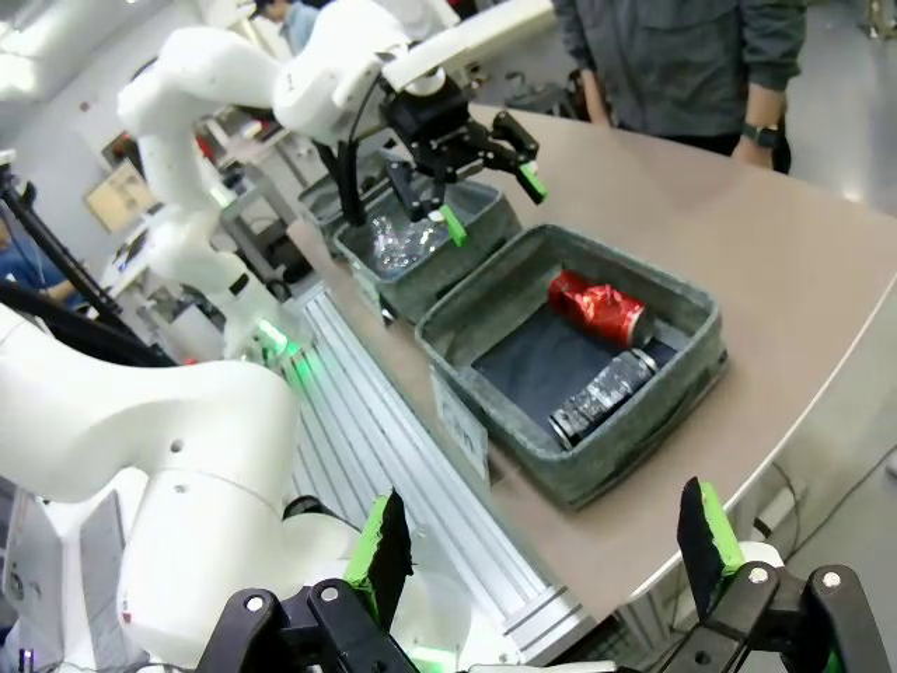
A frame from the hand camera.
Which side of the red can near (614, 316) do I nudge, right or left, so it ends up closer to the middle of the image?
right
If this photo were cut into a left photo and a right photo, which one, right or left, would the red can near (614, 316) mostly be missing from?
left
